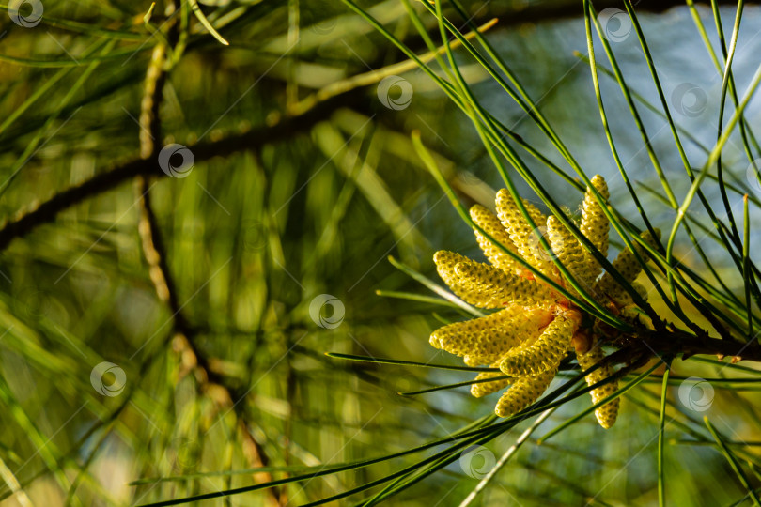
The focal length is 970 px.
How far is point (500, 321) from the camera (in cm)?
16.5
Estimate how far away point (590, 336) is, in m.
0.163
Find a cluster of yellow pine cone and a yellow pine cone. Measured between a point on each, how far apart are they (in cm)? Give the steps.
Cluster of yellow pine cone: at (534, 302), depth ≈ 16.2 cm
Yellow pine cone: at (488, 283), depth ≈ 15.6 cm
Difference in the image plane ≈ 0.9 cm
Depth difference = 16.2 − 15.6 = 0.6 cm
Straight-line distance = √(difference in the image plane² + depth difference²) = √(0.9² + 0.6²) = 1.1 cm
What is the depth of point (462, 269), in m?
0.155
